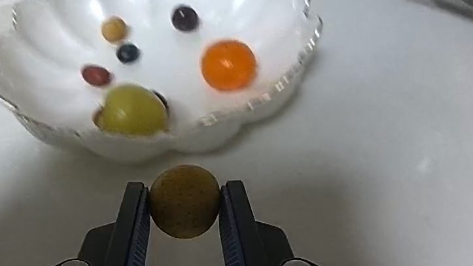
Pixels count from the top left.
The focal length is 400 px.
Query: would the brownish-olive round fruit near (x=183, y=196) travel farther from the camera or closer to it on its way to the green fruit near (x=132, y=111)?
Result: Farther.
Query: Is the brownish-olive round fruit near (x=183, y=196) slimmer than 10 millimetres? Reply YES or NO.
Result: NO.
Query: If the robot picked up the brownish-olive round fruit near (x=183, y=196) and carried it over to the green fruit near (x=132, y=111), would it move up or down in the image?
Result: Up.
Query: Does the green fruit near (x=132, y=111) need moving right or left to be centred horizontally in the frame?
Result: Right.
